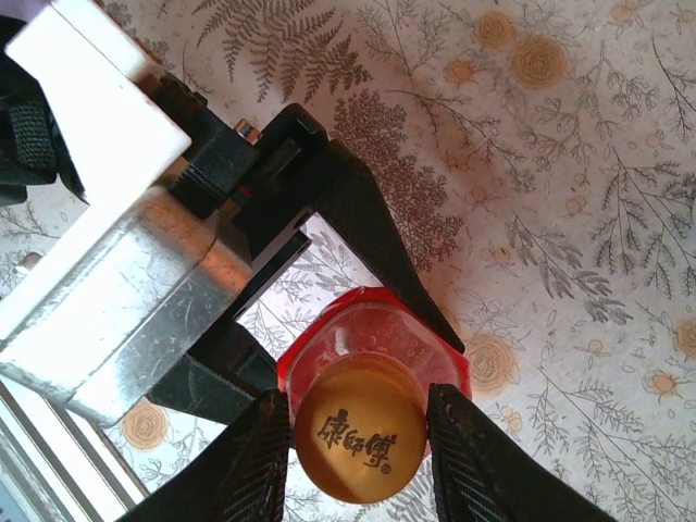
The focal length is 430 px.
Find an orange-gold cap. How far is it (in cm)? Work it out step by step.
Location: (361, 435)
Opposite edges: (295, 427), (425, 427)
Span in pixels = 425 - 295 = 130 px
Physical span ~ 2.8 cm
Distance = focal length * physical span / span in pixels = 430 * 2.8 / 130 = 9.3 cm
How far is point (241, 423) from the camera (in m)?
0.073
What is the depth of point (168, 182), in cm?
7.7
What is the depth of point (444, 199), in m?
0.309
